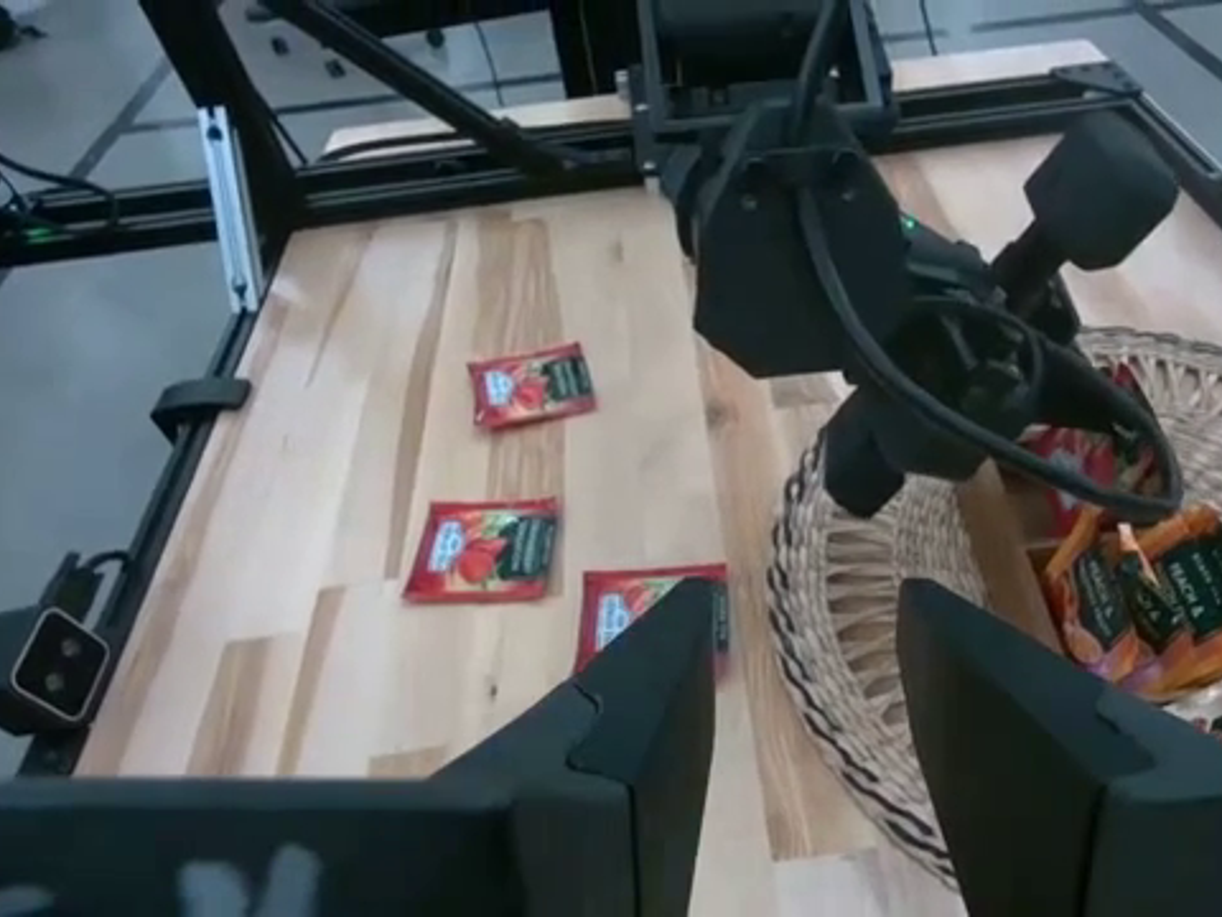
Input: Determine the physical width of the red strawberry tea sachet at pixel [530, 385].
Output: 3 inches.
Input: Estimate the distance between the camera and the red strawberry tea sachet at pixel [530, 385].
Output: 21 inches.
